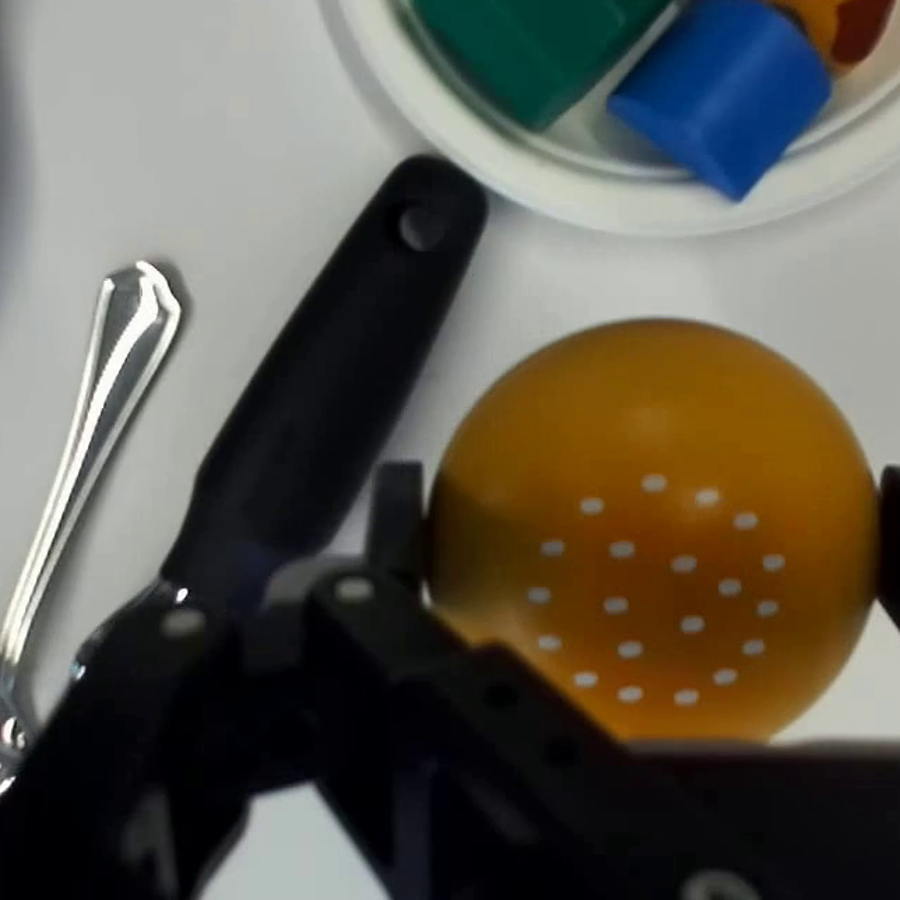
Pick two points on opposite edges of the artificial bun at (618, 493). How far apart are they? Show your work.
Actual span ≈ 7.0 cm
Edge pixels: (477, 401), (854, 648)
Span in the image = √((854 − 477)² + (648 − 401)²) = 451 px
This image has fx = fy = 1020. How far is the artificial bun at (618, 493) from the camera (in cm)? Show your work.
Depth = focal length × actual span / span in the image = 1020 × 7.0 / 451 = 15.8 cm
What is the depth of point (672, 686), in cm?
15.8
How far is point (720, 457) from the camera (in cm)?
15.1
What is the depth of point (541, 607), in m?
0.16
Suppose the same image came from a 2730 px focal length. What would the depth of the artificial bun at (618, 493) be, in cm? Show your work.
Depth = focal length × actual span / span in the image = 2730 × 7.0 / 451 = 42.4 cm
